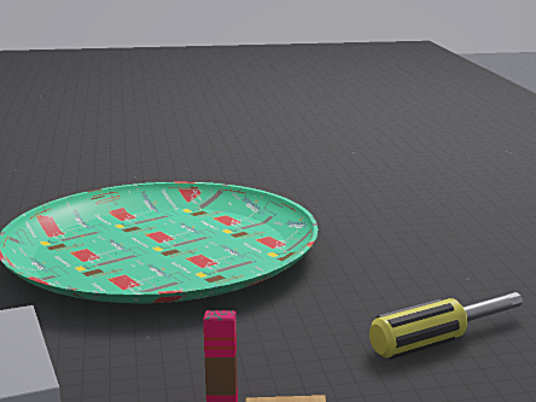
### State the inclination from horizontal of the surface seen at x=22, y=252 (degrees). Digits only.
29

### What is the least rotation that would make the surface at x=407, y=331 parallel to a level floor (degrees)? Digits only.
51

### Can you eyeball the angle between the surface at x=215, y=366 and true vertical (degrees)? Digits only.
0

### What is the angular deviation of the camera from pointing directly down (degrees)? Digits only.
71

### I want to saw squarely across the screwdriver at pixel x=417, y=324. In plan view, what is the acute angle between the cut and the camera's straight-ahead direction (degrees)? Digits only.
28

